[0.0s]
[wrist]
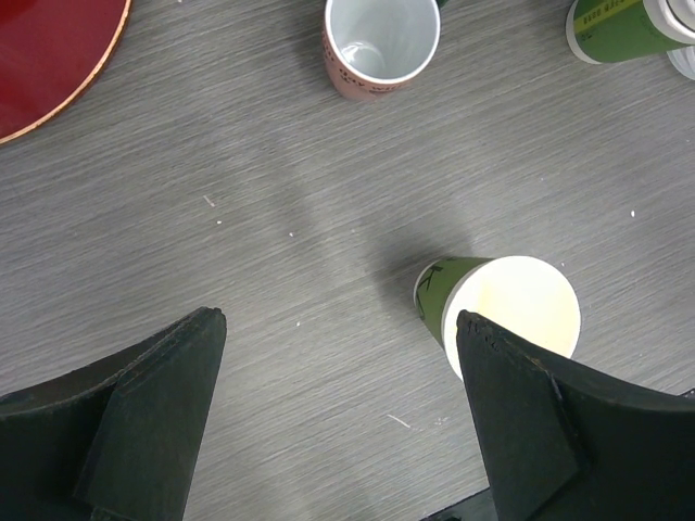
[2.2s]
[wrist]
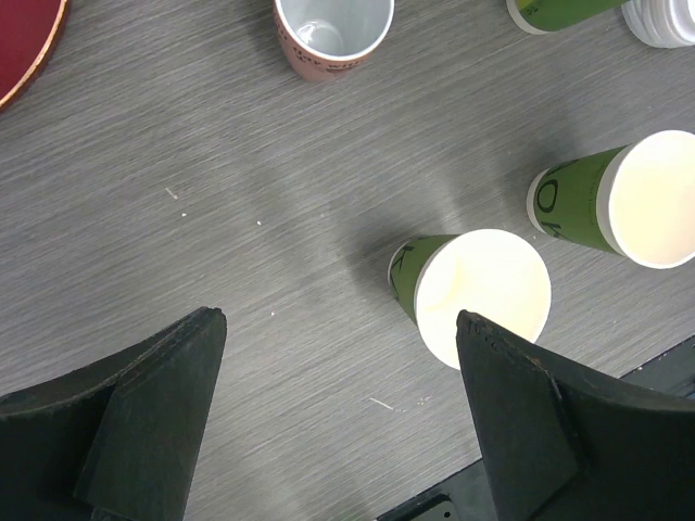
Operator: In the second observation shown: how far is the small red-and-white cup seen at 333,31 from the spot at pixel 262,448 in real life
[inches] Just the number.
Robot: 13.2
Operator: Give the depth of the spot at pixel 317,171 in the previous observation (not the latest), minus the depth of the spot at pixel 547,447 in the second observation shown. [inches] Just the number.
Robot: 9.9
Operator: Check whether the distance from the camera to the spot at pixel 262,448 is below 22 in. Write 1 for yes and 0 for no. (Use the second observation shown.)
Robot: 1
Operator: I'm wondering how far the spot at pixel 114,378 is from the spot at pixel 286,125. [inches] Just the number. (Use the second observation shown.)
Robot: 10.7
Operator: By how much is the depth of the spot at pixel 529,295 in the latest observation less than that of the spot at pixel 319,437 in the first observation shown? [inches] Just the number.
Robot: 3.9
